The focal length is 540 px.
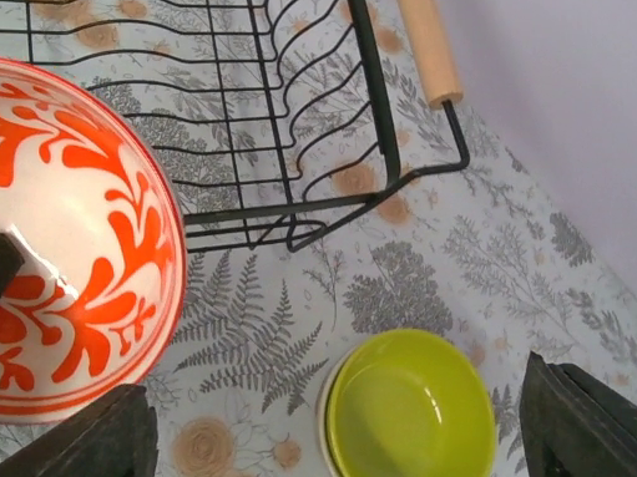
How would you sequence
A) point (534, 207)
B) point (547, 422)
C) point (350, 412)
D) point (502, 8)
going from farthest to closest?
point (534, 207) → point (502, 8) → point (350, 412) → point (547, 422)

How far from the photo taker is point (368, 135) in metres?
0.47

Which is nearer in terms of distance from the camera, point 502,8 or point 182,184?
point 182,184

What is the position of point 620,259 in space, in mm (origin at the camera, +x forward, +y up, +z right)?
(504, -20, 288)

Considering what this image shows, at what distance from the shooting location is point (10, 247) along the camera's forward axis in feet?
0.65

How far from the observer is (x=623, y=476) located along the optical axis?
65mm

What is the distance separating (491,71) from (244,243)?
0.28 meters

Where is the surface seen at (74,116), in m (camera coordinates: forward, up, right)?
(0.178, 0.041, -0.082)

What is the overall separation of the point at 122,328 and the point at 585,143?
0.42m

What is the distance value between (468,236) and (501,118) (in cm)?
12.5

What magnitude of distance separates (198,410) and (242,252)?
0.381 feet

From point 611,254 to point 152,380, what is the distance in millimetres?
426

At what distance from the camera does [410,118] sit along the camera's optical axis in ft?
1.63

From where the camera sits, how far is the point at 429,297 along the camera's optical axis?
1.463 feet

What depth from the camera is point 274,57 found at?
1.538 ft

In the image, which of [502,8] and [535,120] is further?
[535,120]

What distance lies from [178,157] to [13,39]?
0.498 ft

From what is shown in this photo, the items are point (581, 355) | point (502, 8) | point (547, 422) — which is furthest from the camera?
point (581, 355)

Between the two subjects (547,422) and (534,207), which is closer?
(547,422)

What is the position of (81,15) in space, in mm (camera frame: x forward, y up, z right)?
(423, 179, -189)

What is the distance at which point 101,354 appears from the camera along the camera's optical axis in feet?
0.62

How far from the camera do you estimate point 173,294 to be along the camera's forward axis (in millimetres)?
176

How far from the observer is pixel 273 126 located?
0.45 metres
